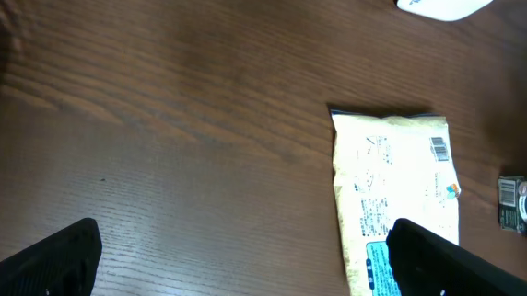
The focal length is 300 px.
Is the green packet farther from the gripper's fingertips than 20 cm, taking the shortest straight path?
=> Yes.
what sideways direction should the small barcode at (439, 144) move in to be centred in the image horizontally?
=> left
